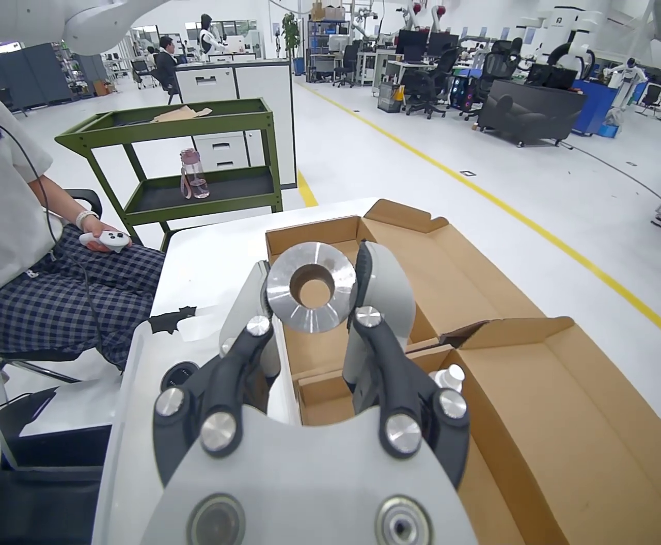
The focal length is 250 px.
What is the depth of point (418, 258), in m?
0.486
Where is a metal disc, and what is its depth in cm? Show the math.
Pixel: (306, 261)
Endpoints: (311, 242), (311, 332)
Apparent size = 332 − 242 = 90 px
Actual size ≈ 3.8 cm
Depth = focal length × actual size / apparent size = 250 × 3.8 / 90 = 10.6 cm
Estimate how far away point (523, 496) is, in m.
0.224
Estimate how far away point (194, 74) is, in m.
1.571
